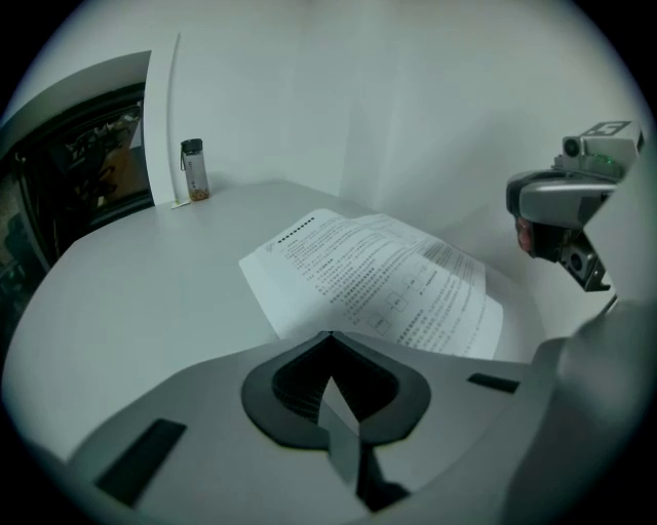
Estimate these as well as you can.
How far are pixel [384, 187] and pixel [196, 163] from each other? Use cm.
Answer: ~72.2 centimetres
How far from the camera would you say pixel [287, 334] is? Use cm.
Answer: ~12.5 centimetres
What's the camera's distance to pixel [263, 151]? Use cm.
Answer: ~58.3 centimetres
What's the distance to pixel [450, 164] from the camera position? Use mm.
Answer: ~419 millimetres
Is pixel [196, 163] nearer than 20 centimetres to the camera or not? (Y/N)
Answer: N
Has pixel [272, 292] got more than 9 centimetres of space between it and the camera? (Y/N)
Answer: Y
